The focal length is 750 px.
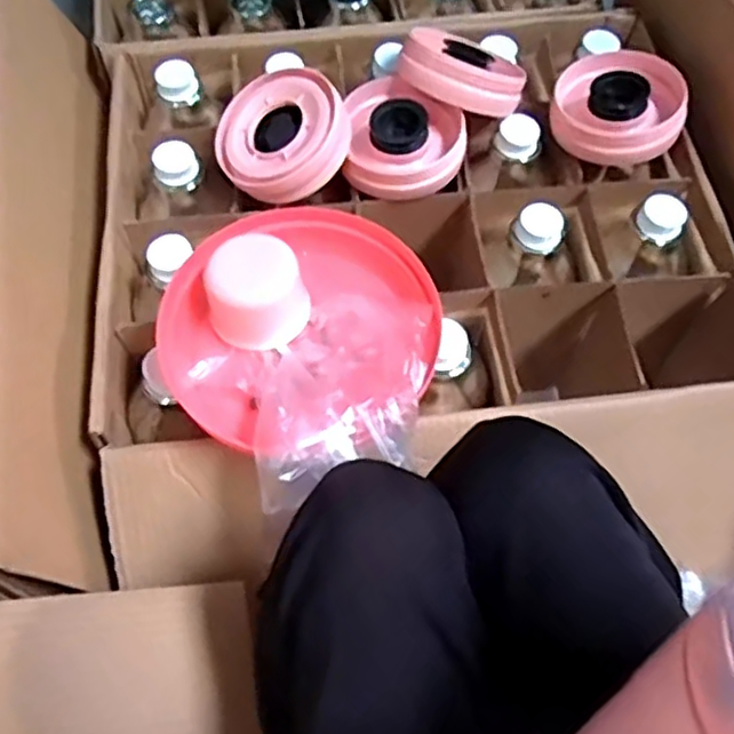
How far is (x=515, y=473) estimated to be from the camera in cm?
42.1

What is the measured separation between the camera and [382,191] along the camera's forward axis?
75.5cm

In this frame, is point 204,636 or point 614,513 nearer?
point 614,513

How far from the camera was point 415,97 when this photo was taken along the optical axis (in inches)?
30.45

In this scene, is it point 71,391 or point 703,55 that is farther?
point 703,55

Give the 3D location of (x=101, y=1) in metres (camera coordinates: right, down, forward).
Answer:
(-0.337, -0.463, 0.952)

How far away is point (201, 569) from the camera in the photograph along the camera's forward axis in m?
0.635

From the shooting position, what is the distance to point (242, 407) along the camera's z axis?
24.50 inches

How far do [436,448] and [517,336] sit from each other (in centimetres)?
17.4

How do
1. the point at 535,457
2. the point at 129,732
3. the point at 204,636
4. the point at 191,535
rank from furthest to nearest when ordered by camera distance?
the point at 191,535
the point at 204,636
the point at 129,732
the point at 535,457

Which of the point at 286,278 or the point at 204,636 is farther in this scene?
the point at 286,278

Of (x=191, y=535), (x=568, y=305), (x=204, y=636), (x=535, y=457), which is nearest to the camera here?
(x=535, y=457)

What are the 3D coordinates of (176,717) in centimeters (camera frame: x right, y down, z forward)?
(-13.2, 24.3, 52.1)

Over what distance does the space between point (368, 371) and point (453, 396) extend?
125 millimetres

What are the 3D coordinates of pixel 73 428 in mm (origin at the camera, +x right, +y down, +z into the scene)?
(-262, 55, 671)

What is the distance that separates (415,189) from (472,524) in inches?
16.84

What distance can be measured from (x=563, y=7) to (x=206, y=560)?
2.544 ft

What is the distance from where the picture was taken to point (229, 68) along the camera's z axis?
871 mm

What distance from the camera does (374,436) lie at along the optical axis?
557 mm

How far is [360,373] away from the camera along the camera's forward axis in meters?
0.609

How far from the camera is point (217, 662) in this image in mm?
549

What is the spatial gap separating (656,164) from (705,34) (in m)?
0.141

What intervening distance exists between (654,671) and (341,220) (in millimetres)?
479
